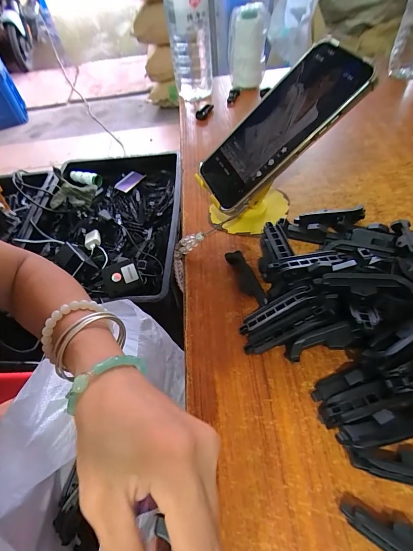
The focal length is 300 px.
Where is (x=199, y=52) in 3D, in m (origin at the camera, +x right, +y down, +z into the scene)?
(-0.013, -0.382, 0.507)

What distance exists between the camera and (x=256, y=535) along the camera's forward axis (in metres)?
0.179

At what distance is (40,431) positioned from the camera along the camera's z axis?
32.6cm

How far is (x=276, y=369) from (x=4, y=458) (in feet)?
0.943

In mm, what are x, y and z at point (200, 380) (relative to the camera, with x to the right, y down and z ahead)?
(-5, 85, 239)

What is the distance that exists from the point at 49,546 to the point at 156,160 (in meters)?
0.970

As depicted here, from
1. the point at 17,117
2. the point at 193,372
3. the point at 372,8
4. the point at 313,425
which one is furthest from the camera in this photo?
the point at 17,117

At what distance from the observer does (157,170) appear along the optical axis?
3.293 ft

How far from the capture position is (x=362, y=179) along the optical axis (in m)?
0.380

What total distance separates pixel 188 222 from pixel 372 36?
0.945 m

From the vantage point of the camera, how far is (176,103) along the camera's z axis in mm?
1837

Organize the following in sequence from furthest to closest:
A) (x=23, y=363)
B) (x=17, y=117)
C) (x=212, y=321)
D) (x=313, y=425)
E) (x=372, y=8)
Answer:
(x=17, y=117) → (x=372, y=8) → (x=23, y=363) → (x=212, y=321) → (x=313, y=425)

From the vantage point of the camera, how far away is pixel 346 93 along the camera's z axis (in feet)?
0.802

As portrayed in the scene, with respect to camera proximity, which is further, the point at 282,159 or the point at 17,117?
the point at 17,117

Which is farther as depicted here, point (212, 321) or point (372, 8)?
point (372, 8)

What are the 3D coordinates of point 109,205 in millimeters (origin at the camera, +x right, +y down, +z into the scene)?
(-309, -223, 943)

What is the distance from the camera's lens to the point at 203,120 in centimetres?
50.7

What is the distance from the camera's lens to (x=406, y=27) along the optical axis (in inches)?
20.75

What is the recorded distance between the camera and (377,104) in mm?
504

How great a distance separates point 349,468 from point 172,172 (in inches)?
37.63

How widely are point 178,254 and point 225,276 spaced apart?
0.060m

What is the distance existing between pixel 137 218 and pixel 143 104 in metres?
1.438

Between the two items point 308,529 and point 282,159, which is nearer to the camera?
point 308,529
